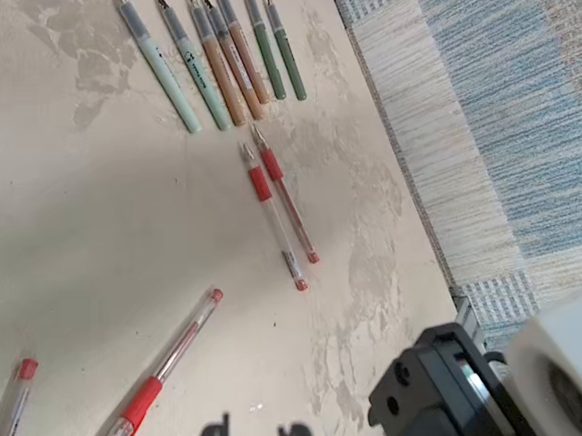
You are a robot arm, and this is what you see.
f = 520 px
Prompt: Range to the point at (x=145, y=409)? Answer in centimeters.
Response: 31.5

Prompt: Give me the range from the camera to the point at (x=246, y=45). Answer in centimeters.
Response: 51.7

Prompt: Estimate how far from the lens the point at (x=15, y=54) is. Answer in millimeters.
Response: 307

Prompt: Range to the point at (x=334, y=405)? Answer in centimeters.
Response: 49.1

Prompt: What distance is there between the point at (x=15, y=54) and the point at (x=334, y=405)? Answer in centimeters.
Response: 37.3

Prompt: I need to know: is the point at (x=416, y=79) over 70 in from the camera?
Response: no

